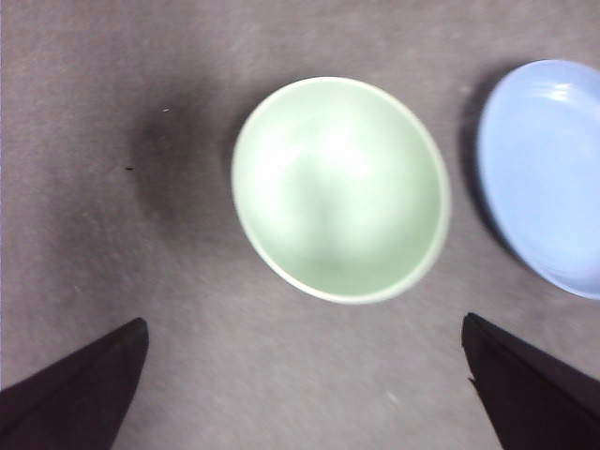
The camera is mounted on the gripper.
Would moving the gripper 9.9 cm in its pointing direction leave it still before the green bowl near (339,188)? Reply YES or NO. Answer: YES
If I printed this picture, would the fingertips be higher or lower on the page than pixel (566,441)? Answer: Higher
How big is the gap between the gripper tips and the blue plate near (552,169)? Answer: 32 cm
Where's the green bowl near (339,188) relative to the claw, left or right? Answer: Right
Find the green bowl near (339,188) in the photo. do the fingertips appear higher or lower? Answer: Lower
